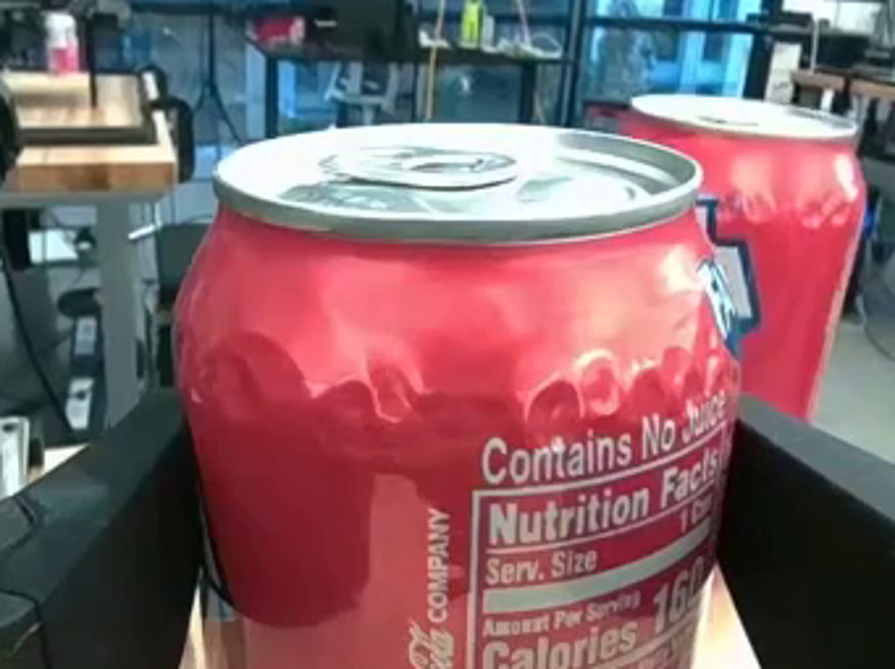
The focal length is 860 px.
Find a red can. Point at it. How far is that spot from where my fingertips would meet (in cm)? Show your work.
Where the fingertips would meet: pixel (479, 433), depth ~ 10.9 cm
Red can: pixel (457, 337), depth ~ 7.2 cm
Forward = object depth - fingertip depth = 7.2 - 10.9 = -3.7 cm
Right of the fingertips ~ -0.5 cm
Down from the fingertips ~ -1.4 cm
Total distance = sqrt(forward**2 + right**2 + down**2) = sqrt((-3.7)**2 + (-0.5)**2 + (-1.4)**2) = 4.0 cm
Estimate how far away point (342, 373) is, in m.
0.073
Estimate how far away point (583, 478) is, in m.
0.074
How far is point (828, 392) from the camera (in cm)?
262.8
